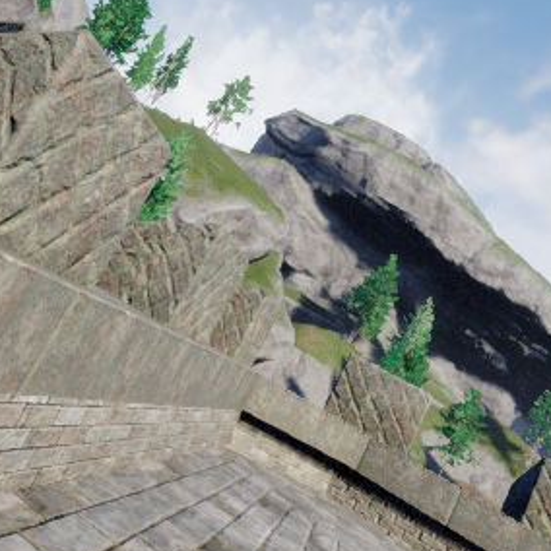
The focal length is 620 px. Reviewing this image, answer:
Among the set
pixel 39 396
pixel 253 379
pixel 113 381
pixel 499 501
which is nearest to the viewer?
pixel 39 396

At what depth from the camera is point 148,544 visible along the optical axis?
3766 mm

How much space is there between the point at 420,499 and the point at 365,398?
60.2 inches

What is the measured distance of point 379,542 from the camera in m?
8.70

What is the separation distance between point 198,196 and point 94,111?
141ft

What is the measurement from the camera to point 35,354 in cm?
279

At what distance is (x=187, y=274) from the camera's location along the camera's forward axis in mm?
5317

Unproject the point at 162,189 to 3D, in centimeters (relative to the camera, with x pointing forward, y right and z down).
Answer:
(1085, -207, -159)

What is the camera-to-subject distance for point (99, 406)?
3.86 m

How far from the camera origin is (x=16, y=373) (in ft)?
8.89

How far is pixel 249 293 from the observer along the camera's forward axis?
8.30m

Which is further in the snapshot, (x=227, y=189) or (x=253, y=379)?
(x=227, y=189)

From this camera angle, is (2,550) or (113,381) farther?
(113,381)

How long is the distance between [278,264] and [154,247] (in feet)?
232

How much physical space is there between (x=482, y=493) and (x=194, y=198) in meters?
52.9

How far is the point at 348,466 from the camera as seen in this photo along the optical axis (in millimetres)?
10048

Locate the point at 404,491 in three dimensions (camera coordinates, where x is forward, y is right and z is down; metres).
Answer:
(9.76, 1.74, 2.95)

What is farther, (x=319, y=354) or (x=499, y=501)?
(x=499, y=501)

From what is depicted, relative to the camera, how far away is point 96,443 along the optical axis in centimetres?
410

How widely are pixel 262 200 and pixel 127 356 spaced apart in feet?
169

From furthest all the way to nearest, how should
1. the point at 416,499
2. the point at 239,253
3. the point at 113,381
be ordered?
the point at 416,499 → the point at 239,253 → the point at 113,381

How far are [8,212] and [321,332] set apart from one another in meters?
72.1

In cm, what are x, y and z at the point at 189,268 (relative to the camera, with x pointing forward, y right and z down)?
(533, -76, -9)
